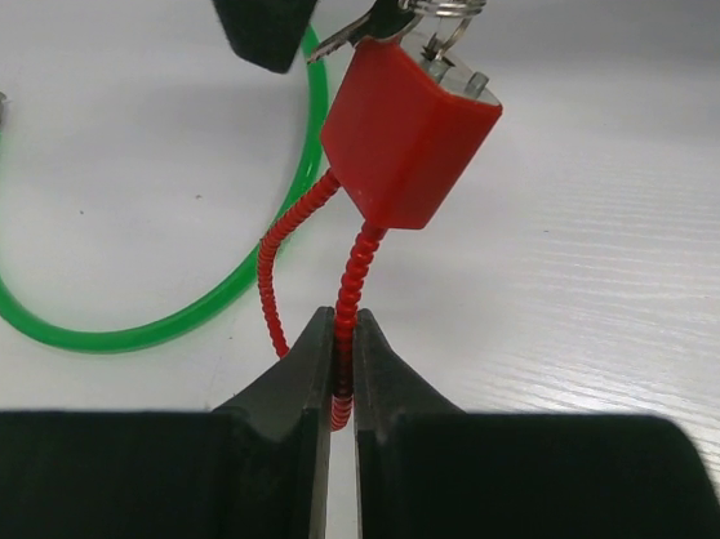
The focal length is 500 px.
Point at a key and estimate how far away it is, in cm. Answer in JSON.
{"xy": [391, 17], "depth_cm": 8.8}
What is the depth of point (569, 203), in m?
0.239
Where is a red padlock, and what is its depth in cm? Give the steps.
Location: (410, 116)
Endpoints: (351, 196), (447, 54)
Size in pixels = √((447 − 351)² + (196 − 54)²) = 171 px
Real size ≈ 3.2 cm
Distance = focal length × real size / size in pixels = 500 × 3.2 / 171 = 9.4 cm
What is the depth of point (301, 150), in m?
0.300
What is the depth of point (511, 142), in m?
0.259
